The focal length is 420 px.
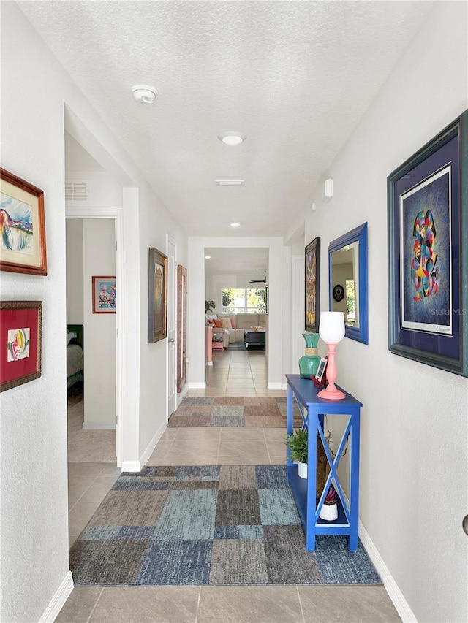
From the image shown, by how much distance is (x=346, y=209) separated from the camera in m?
2.79

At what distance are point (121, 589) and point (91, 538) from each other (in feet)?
1.74

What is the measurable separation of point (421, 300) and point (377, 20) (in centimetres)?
108

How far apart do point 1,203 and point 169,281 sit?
11.9 feet

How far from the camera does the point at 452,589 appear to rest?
140 centimetres

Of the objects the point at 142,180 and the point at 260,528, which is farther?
the point at 142,180

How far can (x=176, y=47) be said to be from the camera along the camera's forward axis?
178 centimetres

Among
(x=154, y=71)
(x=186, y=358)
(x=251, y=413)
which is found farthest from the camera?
(x=186, y=358)

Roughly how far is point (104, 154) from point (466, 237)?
2140 millimetres

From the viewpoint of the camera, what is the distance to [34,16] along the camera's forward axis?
1590 millimetres

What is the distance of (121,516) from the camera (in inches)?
107

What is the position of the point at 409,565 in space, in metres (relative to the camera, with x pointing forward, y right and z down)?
(1.75, 0.73, 1.06)

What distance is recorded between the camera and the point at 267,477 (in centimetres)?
336

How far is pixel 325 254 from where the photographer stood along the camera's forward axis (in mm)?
3465

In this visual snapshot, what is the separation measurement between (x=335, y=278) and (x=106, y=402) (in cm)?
289

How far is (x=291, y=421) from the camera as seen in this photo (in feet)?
10.8

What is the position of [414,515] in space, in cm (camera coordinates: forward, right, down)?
(171, 73, 83)

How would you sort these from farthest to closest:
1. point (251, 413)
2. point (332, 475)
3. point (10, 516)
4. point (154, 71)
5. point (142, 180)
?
point (251, 413), point (142, 180), point (332, 475), point (154, 71), point (10, 516)

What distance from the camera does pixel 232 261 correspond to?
10.7 m

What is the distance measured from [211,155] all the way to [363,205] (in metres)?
1.24

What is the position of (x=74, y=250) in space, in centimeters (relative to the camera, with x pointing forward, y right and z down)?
(652, -246, -94)

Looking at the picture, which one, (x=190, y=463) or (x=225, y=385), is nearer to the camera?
(x=190, y=463)

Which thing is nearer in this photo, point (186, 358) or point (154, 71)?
point (154, 71)
